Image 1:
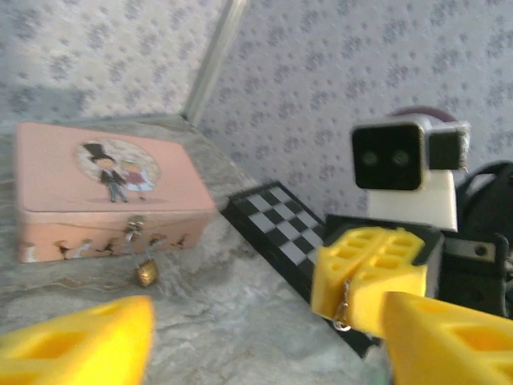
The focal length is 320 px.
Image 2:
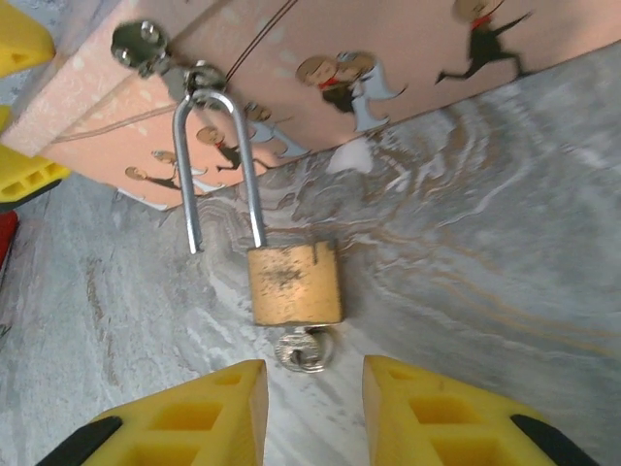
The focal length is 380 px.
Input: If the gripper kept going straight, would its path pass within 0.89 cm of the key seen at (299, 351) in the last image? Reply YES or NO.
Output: NO
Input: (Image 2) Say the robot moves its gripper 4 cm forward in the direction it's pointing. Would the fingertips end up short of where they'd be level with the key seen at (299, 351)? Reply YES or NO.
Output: NO
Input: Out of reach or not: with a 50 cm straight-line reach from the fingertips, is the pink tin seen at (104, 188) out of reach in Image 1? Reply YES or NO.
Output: NO
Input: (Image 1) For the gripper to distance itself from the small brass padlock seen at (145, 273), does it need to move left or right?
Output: right
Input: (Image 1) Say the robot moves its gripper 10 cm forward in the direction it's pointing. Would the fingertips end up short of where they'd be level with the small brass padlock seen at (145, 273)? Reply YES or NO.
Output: YES
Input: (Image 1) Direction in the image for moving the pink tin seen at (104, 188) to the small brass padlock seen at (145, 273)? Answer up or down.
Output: down
